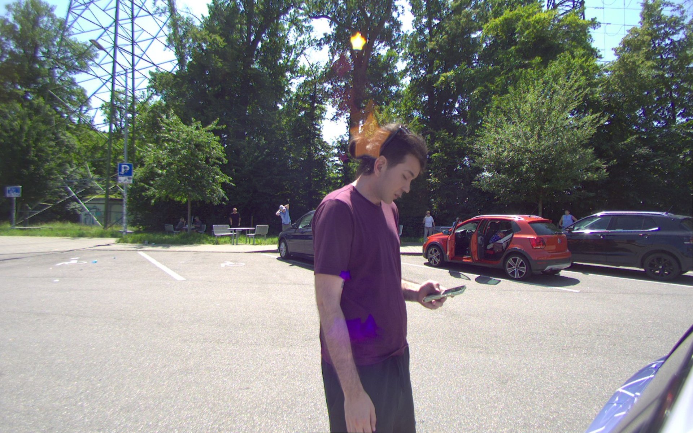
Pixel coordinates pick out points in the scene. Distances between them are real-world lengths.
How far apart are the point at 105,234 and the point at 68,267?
12.2 metres

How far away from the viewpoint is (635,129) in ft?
69.8

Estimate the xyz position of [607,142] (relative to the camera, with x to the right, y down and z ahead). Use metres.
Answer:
(15.52, -3.92, 20.95)

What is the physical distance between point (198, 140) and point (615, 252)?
1713cm

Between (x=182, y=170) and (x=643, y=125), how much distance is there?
2634 cm

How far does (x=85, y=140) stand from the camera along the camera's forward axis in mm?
51395

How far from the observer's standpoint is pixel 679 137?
19501mm

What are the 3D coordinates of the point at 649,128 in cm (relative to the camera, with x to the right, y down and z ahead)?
(1753, -457, 2043)

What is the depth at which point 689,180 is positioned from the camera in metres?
20.4

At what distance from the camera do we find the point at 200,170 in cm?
1796

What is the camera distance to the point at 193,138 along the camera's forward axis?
1762 cm

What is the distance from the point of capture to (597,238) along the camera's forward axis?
31.0 feet

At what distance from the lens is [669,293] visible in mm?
6867

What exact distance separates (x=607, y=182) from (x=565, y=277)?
1485 cm

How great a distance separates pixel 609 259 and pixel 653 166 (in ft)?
51.0

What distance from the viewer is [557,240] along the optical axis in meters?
8.13

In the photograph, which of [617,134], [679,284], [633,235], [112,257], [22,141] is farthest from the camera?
[22,141]

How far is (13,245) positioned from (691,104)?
3631cm

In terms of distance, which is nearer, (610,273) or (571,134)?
(610,273)

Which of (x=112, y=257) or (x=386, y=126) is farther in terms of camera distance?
(x=112, y=257)

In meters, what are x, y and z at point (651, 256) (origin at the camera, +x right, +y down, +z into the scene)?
(7.43, 1.02, 8.61)

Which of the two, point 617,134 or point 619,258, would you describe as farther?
point 617,134

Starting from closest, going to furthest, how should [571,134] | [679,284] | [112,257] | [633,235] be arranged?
[679,284]
[633,235]
[112,257]
[571,134]
